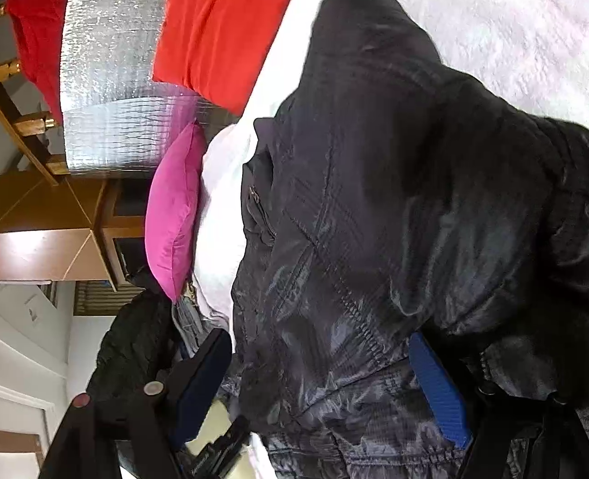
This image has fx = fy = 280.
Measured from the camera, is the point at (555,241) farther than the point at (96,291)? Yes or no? no
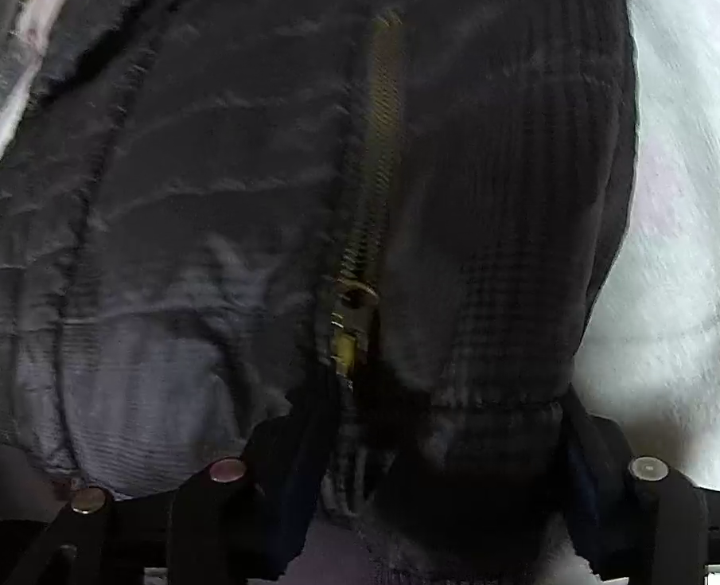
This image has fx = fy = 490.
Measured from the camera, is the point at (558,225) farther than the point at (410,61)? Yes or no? no
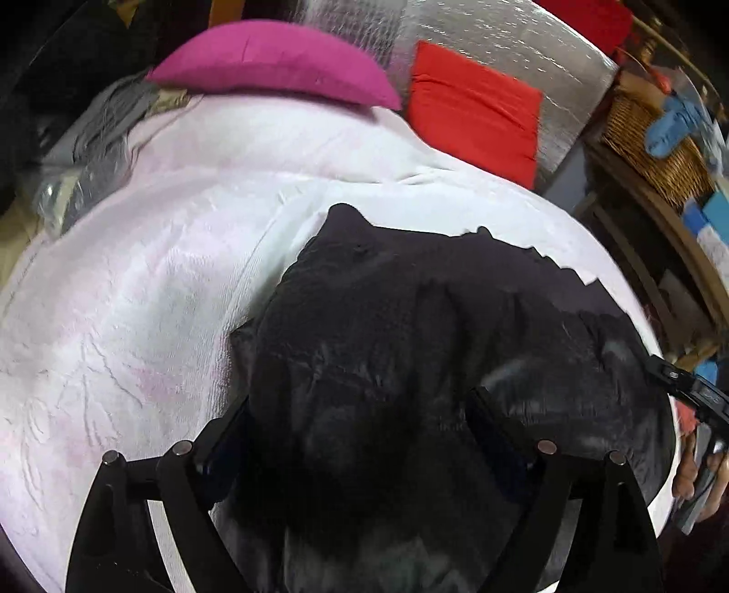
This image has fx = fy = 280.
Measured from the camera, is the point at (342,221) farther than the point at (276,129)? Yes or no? no
